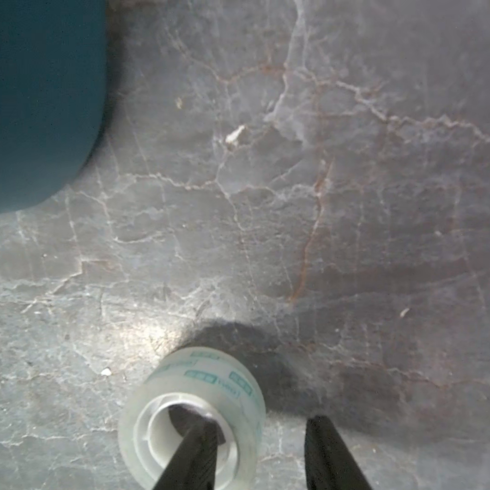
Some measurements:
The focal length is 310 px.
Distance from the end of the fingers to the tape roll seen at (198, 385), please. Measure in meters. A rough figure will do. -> 0.03
